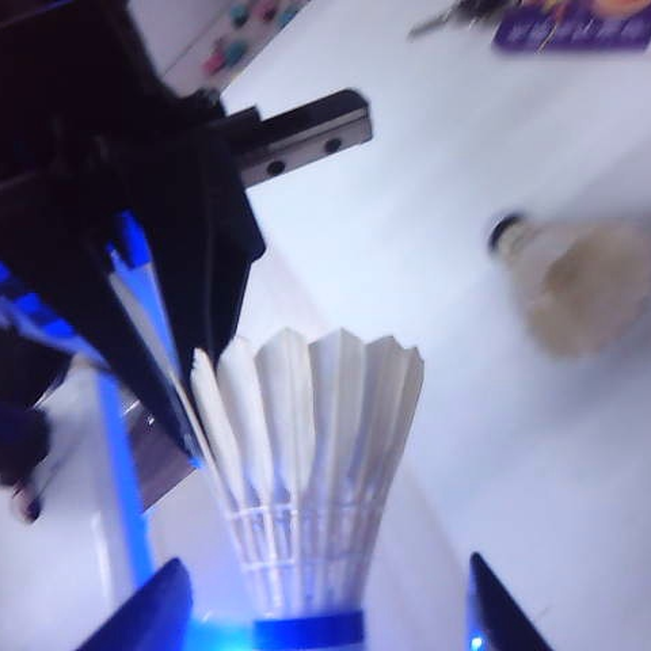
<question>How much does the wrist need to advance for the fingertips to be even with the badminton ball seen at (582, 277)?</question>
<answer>Approximately 18.9 cm</answer>
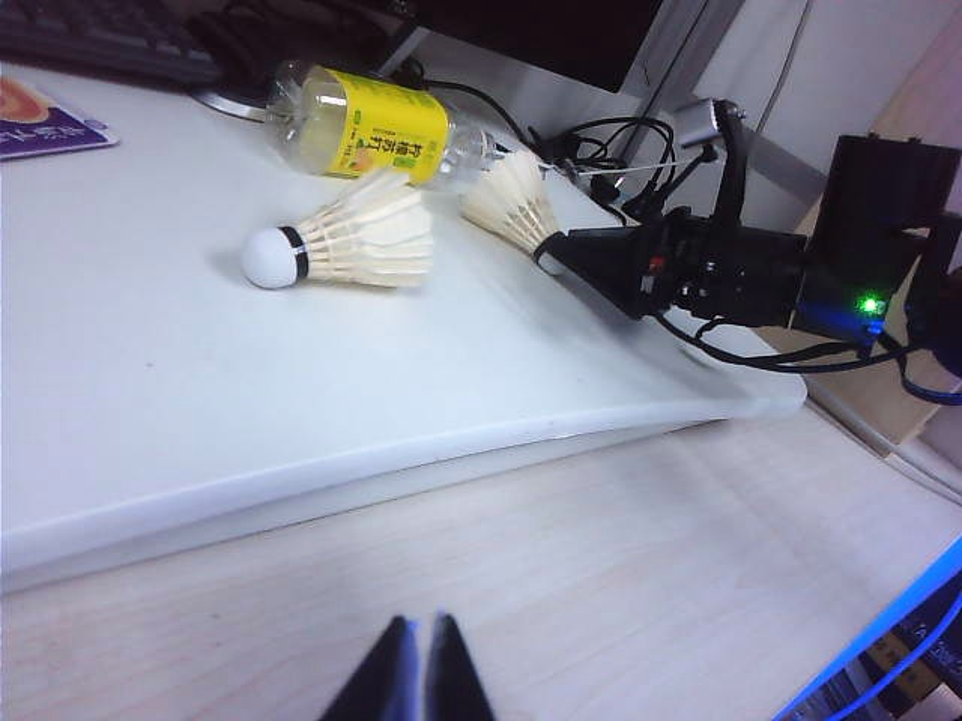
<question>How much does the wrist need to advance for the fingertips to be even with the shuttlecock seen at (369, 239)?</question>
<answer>Approximately 24.8 cm</answer>
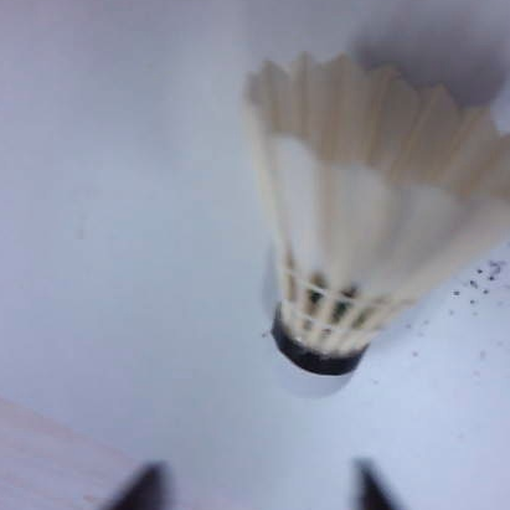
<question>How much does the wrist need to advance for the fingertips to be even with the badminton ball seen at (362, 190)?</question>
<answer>Approximately 3.7 cm</answer>
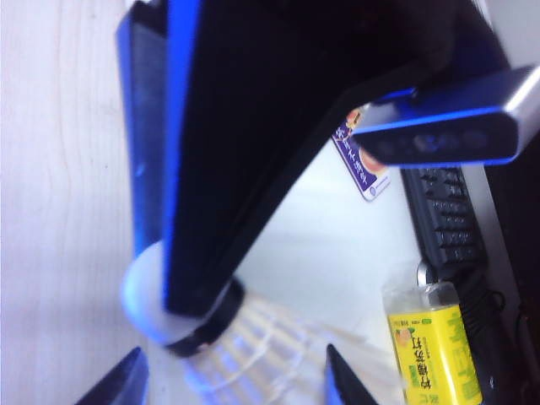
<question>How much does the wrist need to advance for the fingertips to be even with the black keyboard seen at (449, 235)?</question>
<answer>Approximately 30.7 cm</answer>
